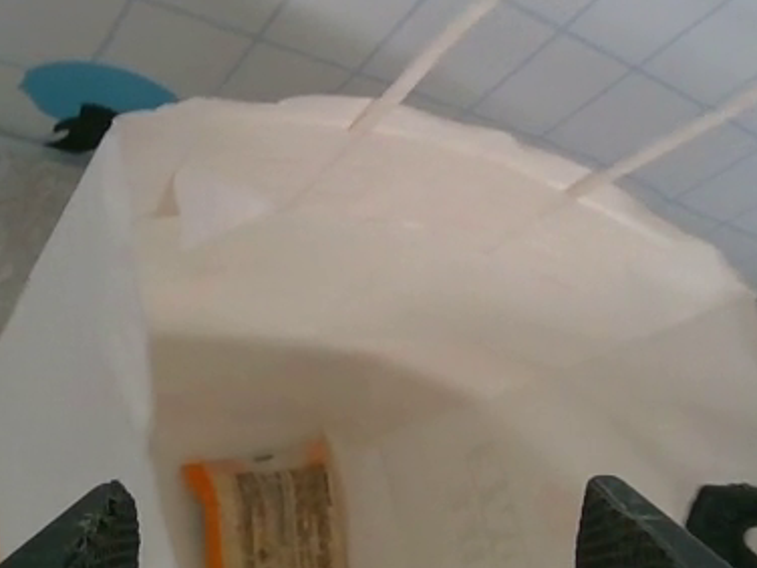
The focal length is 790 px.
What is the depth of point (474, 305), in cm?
27.7
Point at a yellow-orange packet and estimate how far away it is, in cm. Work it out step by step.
Position in the image: (272, 506)
Edge pixels: (207, 566), (343, 547)
Span in the image = sqrt((343 - 207)^2 + (566 - 547)^2) = 137 px
Actual span ≈ 6.9 cm
Distance from the camera = focal length * actual span / span in the image = 790 * 6.9 / 137 = 39.8 cm
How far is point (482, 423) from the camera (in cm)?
33.1
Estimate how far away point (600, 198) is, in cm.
22.1
